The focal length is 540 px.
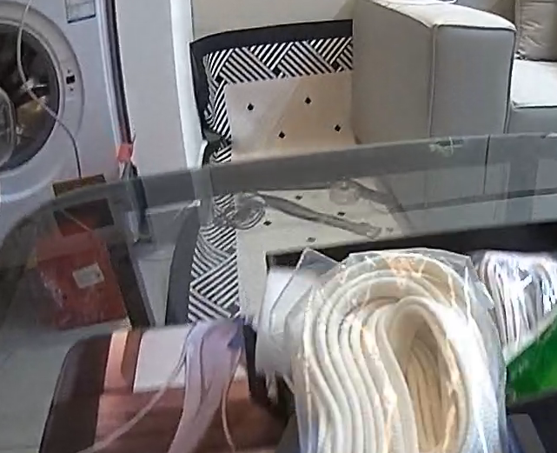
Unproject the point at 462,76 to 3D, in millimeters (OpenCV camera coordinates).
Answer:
(350, -306, 986)

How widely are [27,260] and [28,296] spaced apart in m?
0.063

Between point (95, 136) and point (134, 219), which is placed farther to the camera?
point (95, 136)

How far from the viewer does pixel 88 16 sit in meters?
1.056

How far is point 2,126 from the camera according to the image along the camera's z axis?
0.958 meters

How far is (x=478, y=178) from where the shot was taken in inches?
22.41

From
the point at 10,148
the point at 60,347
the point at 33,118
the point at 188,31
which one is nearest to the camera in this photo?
the point at 60,347

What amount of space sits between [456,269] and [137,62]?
3.796 feet

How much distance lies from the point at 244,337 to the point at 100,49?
991 millimetres

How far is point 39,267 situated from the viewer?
1.410 ft

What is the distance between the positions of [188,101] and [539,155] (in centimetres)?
103.9

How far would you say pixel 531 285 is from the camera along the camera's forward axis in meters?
0.231

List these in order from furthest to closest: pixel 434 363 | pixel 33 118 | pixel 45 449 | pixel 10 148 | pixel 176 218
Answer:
1. pixel 33 118
2. pixel 10 148
3. pixel 176 218
4. pixel 45 449
5. pixel 434 363

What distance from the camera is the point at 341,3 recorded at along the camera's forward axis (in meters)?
1.617

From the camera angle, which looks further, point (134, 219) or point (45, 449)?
point (134, 219)

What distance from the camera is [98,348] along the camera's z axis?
32.3 centimetres

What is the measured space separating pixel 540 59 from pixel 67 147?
1312 millimetres

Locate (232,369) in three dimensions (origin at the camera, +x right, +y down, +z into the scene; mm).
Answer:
(-28, 79, 294)

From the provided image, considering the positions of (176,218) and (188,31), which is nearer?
(176,218)

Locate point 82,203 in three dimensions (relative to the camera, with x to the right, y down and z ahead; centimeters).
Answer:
(-20.7, -2.7, 53.4)

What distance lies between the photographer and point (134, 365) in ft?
1.001

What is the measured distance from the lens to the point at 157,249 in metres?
0.428

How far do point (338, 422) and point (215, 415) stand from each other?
0.173 m
